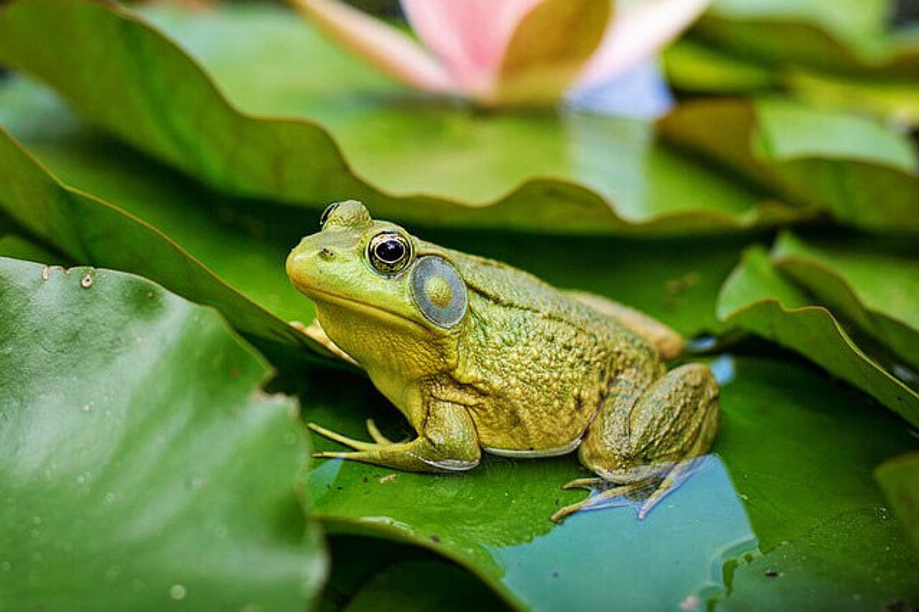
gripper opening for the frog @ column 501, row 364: 3.8 centimetres
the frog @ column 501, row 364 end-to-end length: 8.2 centimetres
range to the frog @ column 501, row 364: 23.0 centimetres
